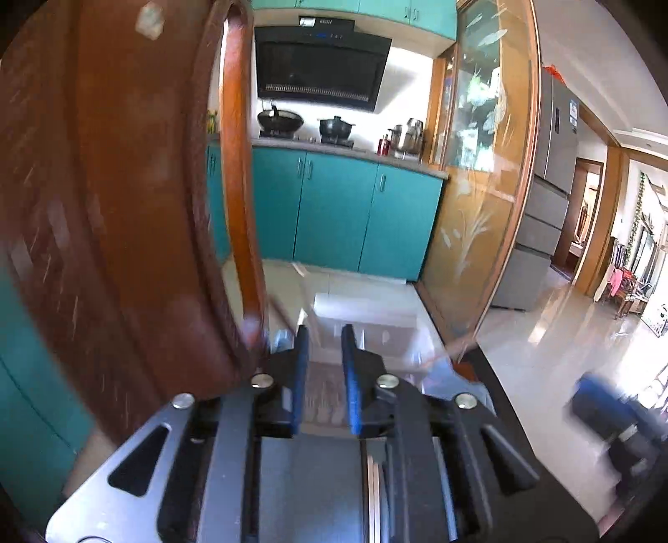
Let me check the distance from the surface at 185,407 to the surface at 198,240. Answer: Around 0.147 m.
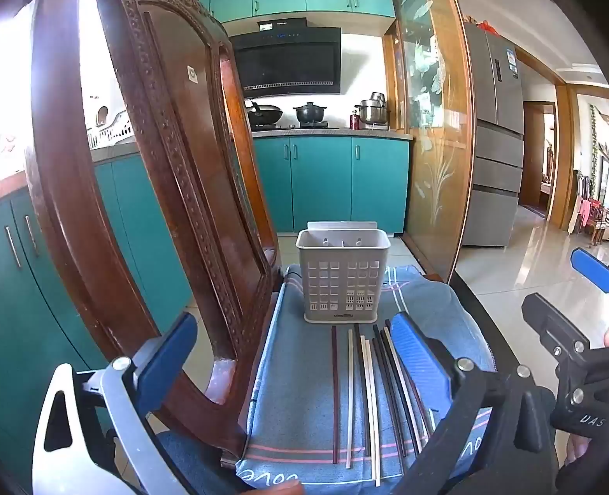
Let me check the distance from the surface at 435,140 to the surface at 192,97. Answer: Around 1.371 m.
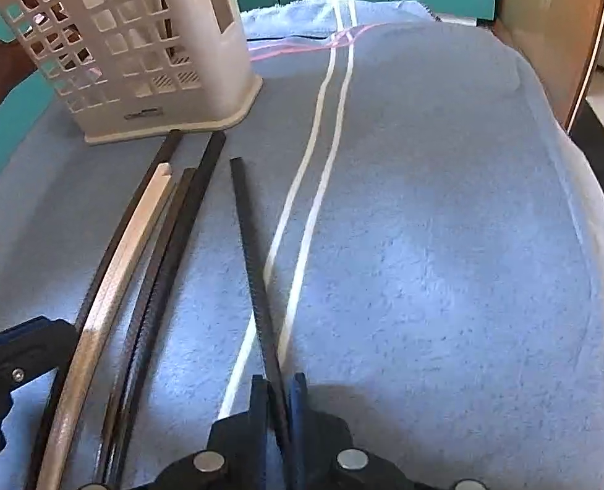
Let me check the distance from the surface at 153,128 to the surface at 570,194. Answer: Around 0.247 m.
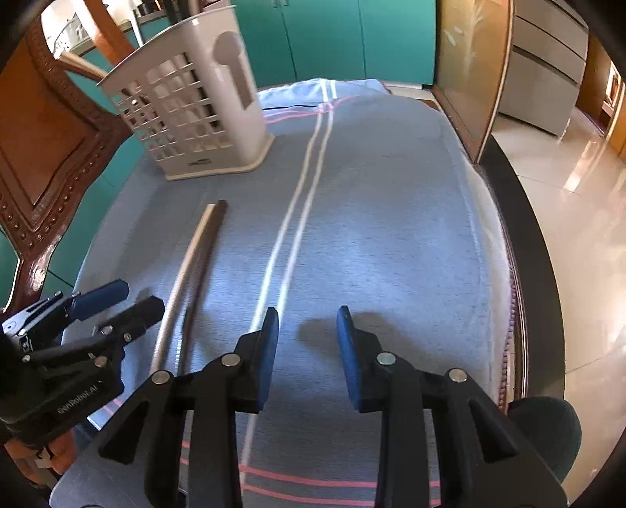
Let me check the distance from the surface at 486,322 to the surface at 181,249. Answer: Around 0.225 m.
